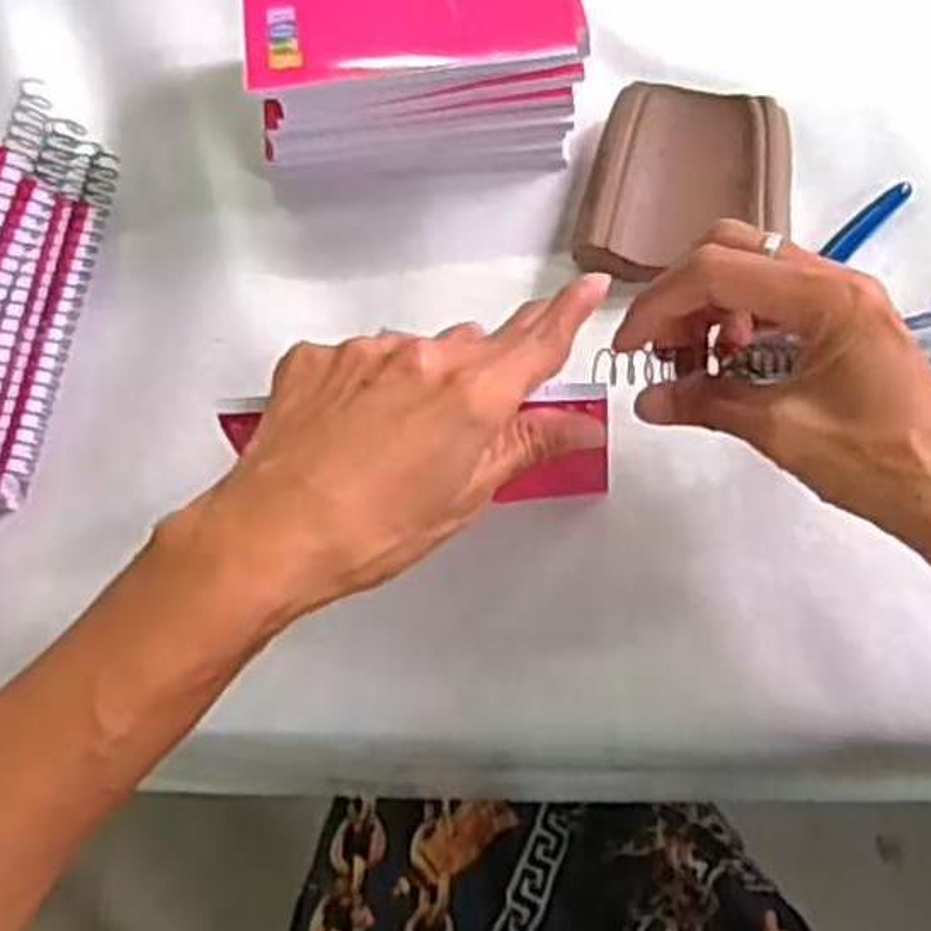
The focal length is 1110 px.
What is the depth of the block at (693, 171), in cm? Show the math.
Opposite edges: (579, 199), (791, 199)
Physical size: about 9.1 cm
Apparent size = 791 - 579 = 212 px
Distance = focal length * physical size / apparent size = 1110 * 9.1 / 212 = 47.6 cm
